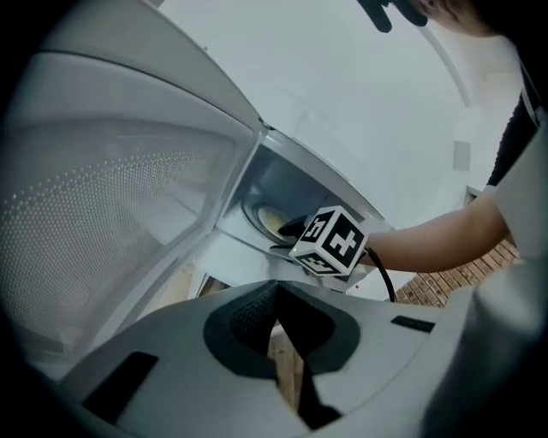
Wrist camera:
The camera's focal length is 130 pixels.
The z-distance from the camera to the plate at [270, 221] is 34.9cm.
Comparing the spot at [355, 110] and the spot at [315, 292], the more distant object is the spot at [355, 110].
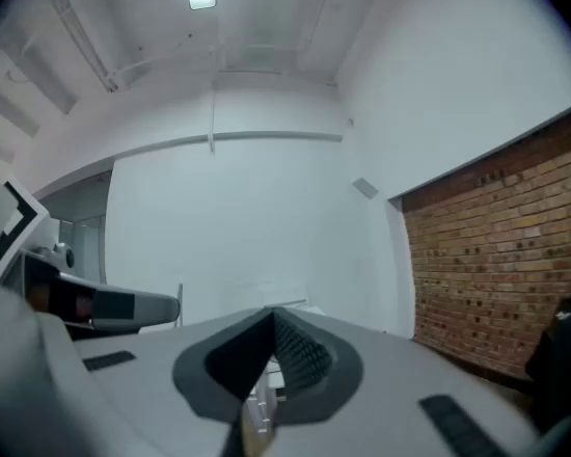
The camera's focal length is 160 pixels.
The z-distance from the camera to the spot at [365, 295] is 118.7cm.
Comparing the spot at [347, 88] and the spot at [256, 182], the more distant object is the spot at [347, 88].
